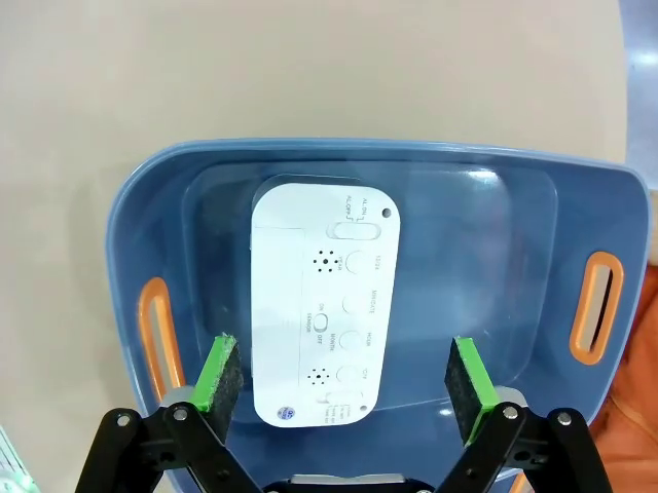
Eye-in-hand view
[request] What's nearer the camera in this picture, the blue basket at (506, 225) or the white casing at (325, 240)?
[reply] the white casing
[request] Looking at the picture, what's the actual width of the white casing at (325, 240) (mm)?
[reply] 67 millimetres
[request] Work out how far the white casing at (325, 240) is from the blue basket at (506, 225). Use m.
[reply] 0.146 metres
